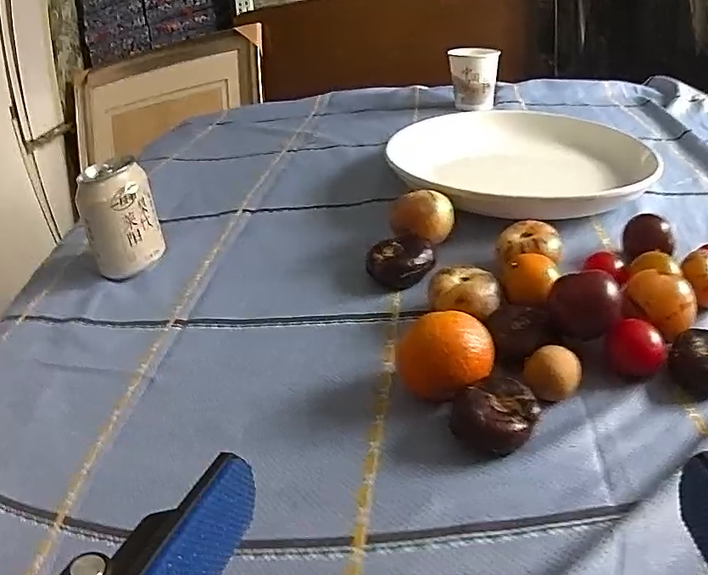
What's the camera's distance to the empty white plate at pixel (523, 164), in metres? 0.501 metres, roughly.
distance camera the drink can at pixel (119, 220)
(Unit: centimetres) The camera is 38.9 centimetres from the drink can at pixel (119, 220).
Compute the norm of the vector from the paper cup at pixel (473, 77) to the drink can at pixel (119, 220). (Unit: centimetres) The distance is about 49.9 centimetres.
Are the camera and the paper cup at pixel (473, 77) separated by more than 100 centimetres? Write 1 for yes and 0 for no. 0
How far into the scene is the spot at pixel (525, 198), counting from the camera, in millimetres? The spot at pixel (525, 198) sits about 356 millimetres away.
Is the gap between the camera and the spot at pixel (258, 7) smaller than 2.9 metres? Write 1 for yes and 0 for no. 1
